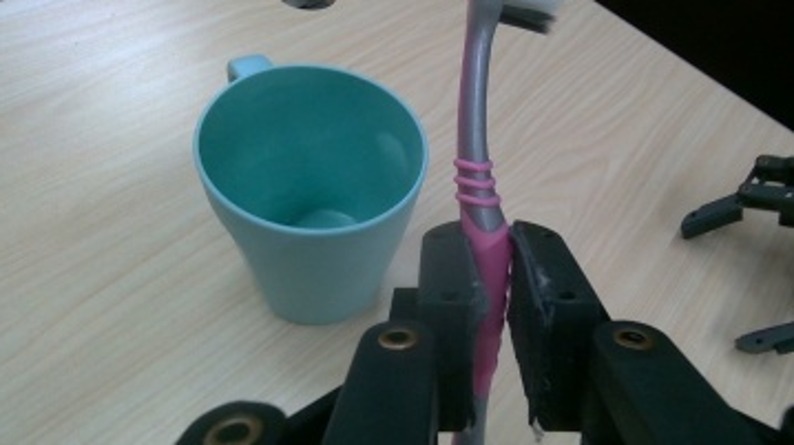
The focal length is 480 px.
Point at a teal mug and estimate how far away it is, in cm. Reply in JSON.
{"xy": [310, 184], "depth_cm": 26.0}
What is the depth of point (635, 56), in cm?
45.8
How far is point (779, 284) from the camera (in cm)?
33.7
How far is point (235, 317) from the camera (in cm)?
24.0
